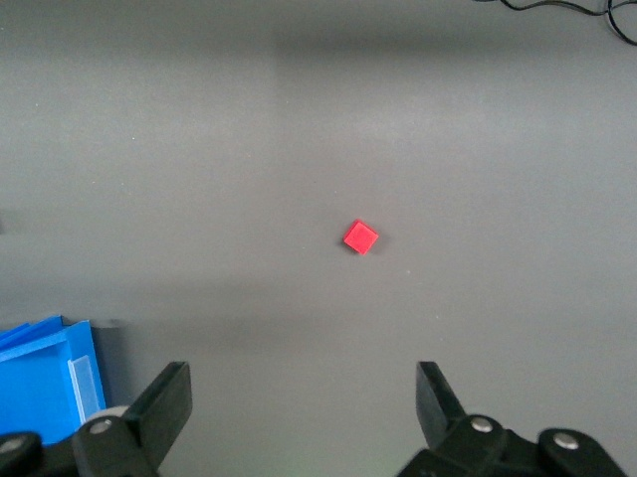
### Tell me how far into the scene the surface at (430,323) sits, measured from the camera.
0.606 metres

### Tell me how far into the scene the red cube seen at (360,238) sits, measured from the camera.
0.568 metres

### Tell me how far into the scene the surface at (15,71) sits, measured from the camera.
0.556 metres

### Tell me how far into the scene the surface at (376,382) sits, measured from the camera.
0.622 metres

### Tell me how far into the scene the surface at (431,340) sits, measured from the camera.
0.610 metres

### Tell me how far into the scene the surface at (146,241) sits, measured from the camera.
0.593 metres

